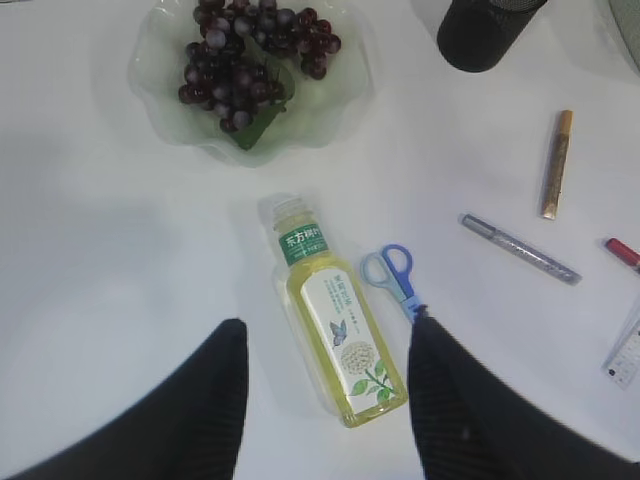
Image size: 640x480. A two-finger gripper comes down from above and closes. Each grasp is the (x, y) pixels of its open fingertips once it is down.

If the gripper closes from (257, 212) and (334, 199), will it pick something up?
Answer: No

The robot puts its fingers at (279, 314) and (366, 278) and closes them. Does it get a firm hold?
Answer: Yes

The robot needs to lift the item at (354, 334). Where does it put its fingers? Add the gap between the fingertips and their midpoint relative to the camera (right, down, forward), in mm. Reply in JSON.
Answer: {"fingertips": [[286, 321], [367, 286]], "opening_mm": 81, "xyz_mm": [6, 73, 448]}

